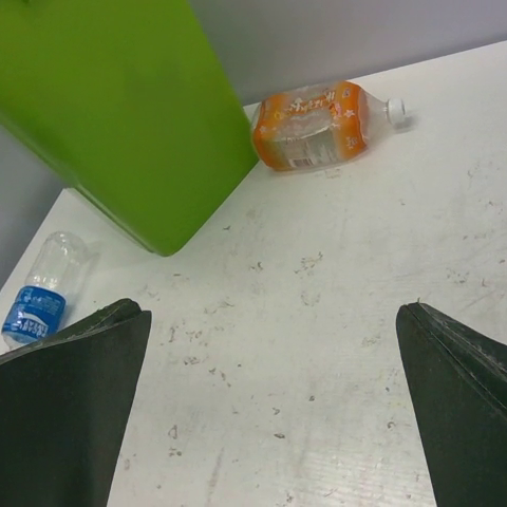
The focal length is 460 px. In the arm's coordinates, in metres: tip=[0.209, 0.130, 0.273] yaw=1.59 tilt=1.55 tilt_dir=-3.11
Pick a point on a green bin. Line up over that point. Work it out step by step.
Green bin: at (94, 74)
Going straight down, the gripper lands at: (429, 485)
Gap right in the image: about -0.226 m
Gap up in the image: about 0.363 m
Image right, in the arm's axes = (cos(yaw), sin(yaw)) = (cos(1.59), sin(1.59)) = (-0.019, 1.000)
Image up, in the arm's axes = (-sin(yaw), cos(yaw)) = (-1.000, -0.019)
Move = gap right * image right + gap up * image up = -0.226 * (-0.019, 1.000) + 0.363 * (-1.000, -0.019) = (-0.359, -0.233) m
Target = tip + move = (0.209, 0.130) + (-0.359, -0.233) = (-0.150, -0.103) m
Distance to move = sqrt((-0.359)^2 + (-0.233)^2) = 0.428 m
Lined up already (within 0.02 m)? 0.428 >= 0.02, so no
